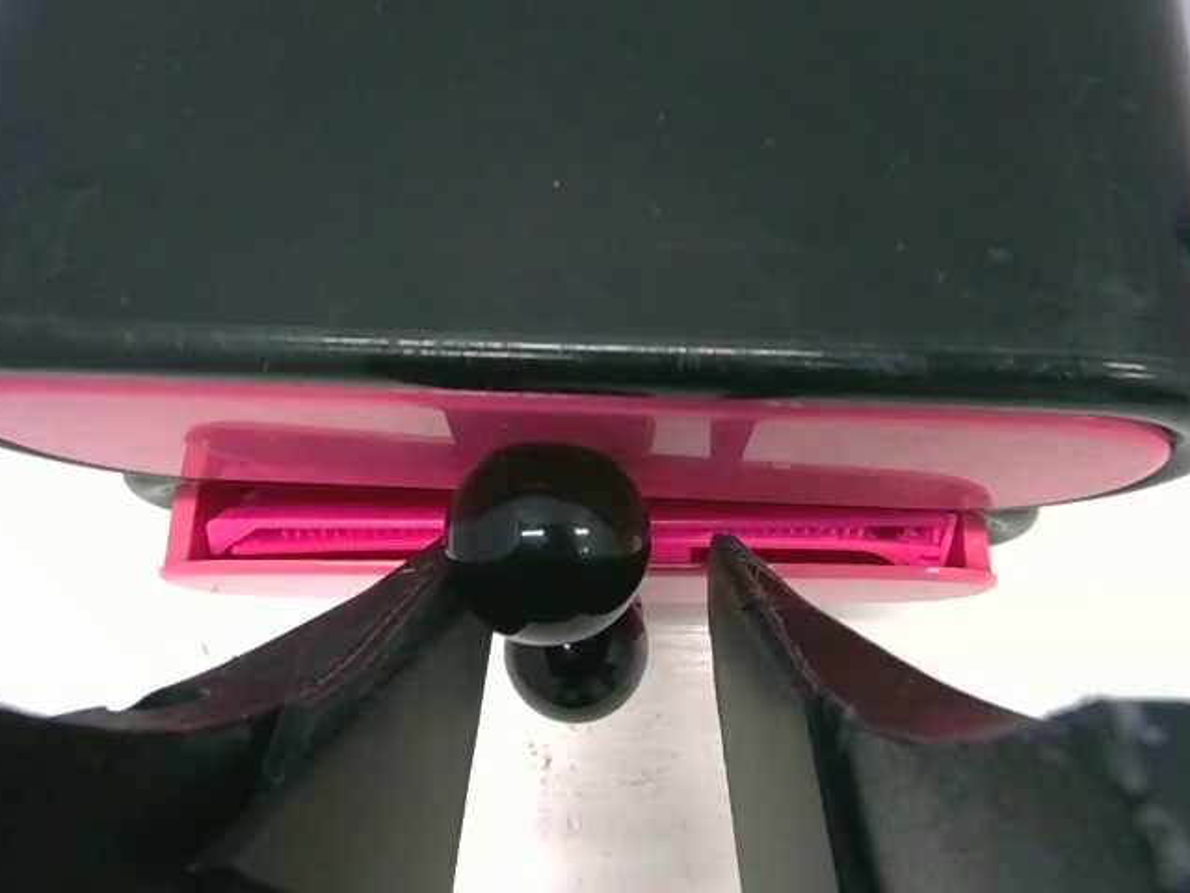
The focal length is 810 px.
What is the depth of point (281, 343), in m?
0.094
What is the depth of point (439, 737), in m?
0.110
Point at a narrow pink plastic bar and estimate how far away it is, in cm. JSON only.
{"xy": [268, 529], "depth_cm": 16.3}
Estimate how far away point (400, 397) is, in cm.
10.1
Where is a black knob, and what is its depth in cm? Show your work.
Position in the image: (547, 519)
Edge pixels: (447, 545), (649, 545)
Apparent span = 649 − 447 = 202 px
Actual span ≈ 2.9 cm
Distance from the camera = focal length × actual span / apparent span = 810 × 2.9 / 202 = 11.6 cm
